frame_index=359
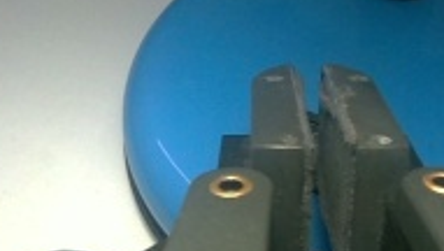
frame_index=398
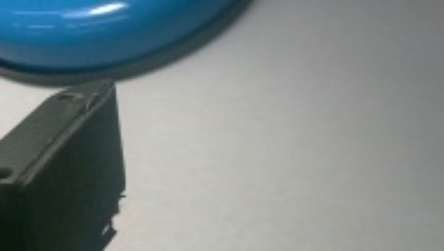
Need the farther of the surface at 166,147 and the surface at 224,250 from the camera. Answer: I think the surface at 166,147.
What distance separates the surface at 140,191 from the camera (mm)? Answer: Looks like 160 millimeters.
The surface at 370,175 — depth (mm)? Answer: 150 millimeters or so.
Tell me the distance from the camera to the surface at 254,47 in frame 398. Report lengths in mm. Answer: 186 millimeters or so.
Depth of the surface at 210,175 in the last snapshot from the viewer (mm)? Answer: Depth: 159 millimeters.
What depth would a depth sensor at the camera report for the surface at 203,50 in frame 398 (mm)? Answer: Estimated at 189 millimeters.
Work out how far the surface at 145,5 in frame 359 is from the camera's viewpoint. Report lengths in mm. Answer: The camera is 201 millimeters from the surface at 145,5 in frame 359.
